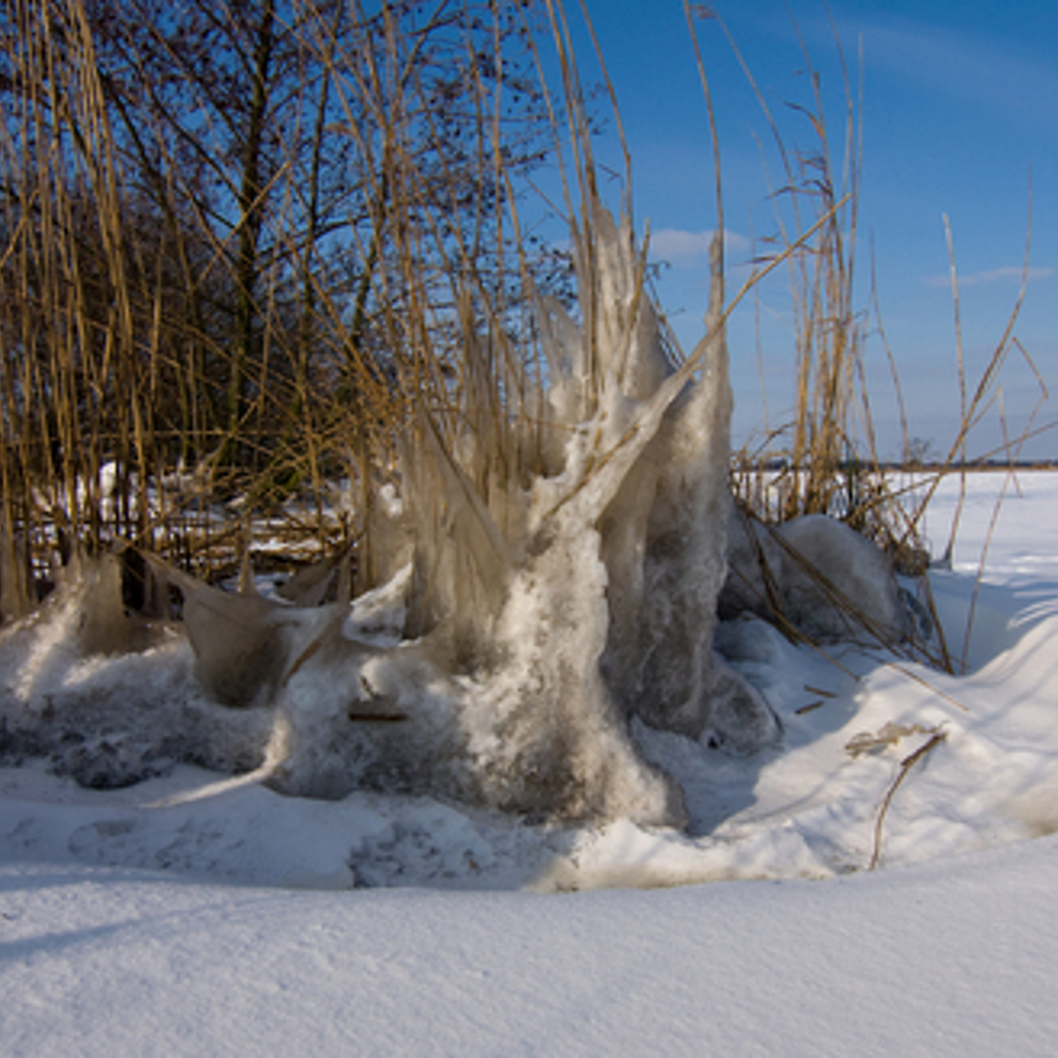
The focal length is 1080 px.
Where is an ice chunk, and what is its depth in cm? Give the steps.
Location: (815, 580)
Endpoints: (731, 551), (908, 615)
Span in the image = sqrt((908 - 731)**2 + (615 - 551)**2) = 188 px
Real span ~ 47.0 cm
Distance from the camera = focal length * real span / span in the image = 1080 * 47.0 / 188 = 270.0 cm
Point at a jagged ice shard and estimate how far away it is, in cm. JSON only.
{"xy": [477, 567], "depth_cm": 187.6}
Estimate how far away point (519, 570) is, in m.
1.863
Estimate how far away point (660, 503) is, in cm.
204.4
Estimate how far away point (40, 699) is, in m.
1.948
